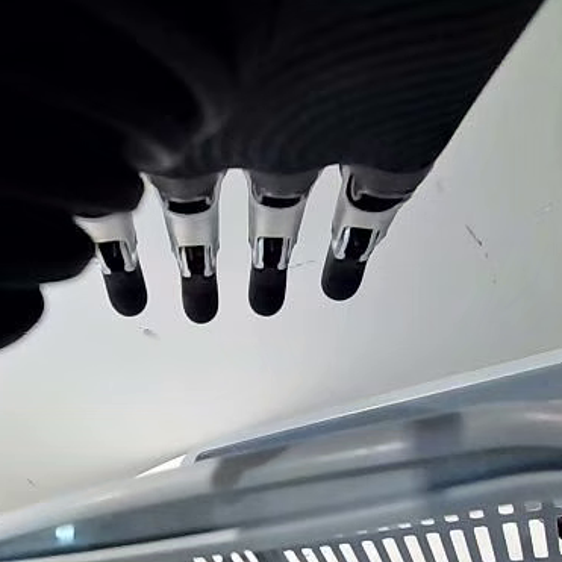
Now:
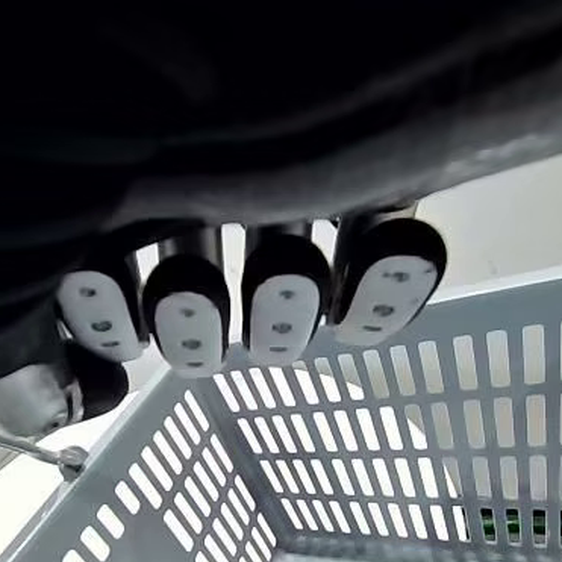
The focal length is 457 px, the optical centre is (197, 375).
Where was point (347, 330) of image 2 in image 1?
moved
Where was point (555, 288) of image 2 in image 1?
moved
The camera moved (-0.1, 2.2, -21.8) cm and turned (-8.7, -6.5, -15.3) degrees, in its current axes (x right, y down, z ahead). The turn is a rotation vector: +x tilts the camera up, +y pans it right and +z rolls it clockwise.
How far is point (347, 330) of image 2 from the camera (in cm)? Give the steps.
Match in image 1: it moved, so can't triangulate
Depth ≈ 9.9 cm
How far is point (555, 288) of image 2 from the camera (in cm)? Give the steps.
Match in image 1: it moved, so can't triangulate
Depth ≈ 19.7 cm
